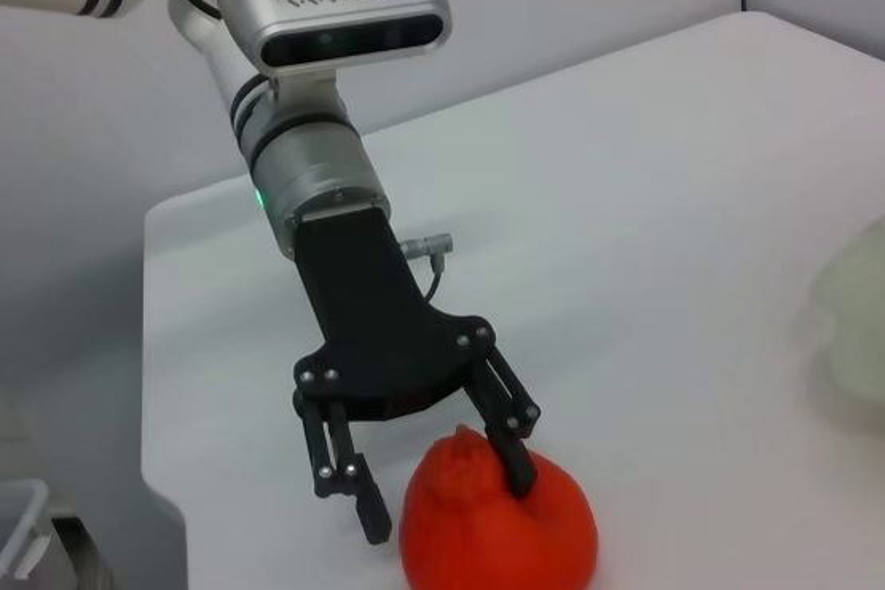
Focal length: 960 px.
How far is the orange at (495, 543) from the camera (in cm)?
38.6
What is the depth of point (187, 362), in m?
0.638
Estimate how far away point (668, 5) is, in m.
0.916
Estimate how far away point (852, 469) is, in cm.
42.8
